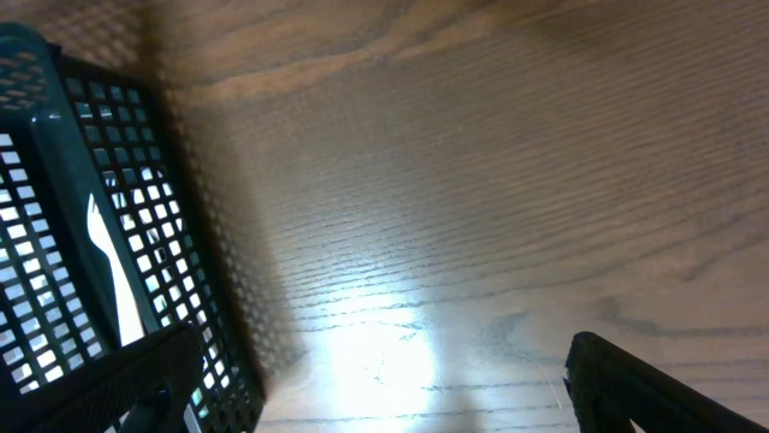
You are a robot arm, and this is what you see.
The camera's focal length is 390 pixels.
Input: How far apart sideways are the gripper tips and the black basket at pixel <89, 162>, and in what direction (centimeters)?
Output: Just about 14.5 cm left.
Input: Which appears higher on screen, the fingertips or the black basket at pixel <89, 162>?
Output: The black basket at pixel <89, 162> is higher in the photo.
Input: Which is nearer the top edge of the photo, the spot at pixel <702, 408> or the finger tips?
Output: The finger tips are nearer the top of the photo than the spot at pixel <702, 408>.
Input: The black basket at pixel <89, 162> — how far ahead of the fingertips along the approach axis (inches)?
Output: Something like 4.4 in.
